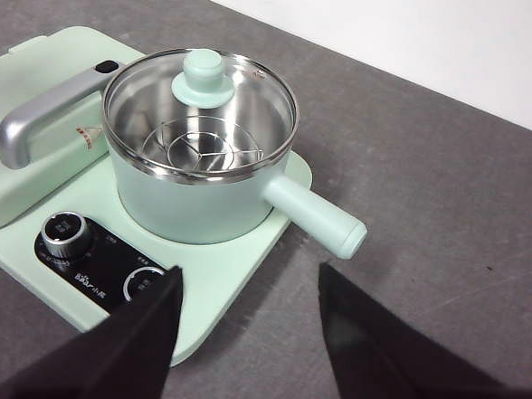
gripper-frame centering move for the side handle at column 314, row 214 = 0.048 meters right and 0.063 meters down
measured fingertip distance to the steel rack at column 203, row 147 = 0.263 meters
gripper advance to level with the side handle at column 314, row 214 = 0.173 meters
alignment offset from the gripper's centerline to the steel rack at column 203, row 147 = 0.043 meters left and 0.035 meters down
